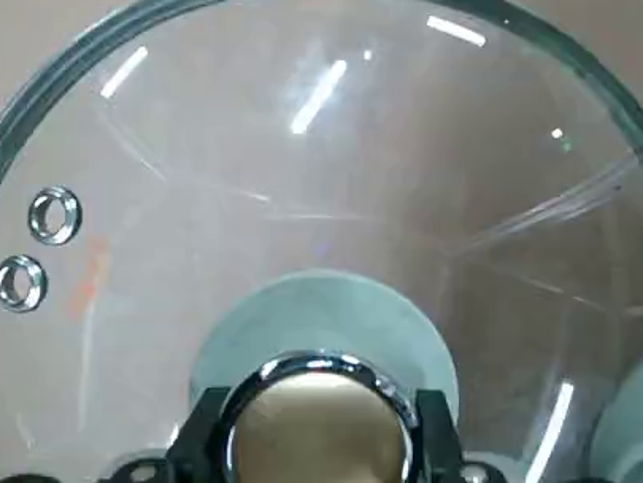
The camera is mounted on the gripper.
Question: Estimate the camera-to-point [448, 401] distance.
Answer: 14.5 cm.

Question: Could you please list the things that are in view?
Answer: There is a clear glass lid, a round knob with a shiny metal rim, two small metal rings, black parts beside the knob, and pale green rounded shapes.

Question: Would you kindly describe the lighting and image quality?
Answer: The image is slightly soft, with bright streaks of light reflecting off shiny surfaces.

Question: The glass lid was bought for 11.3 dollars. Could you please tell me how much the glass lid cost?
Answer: 11.3 dollars

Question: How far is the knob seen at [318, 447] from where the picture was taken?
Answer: 12.3 cm.

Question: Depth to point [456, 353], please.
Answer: 41.7 cm.

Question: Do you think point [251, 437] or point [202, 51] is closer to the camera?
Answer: Point [251, 437].

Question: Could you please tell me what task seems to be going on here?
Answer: Handling a glass lid

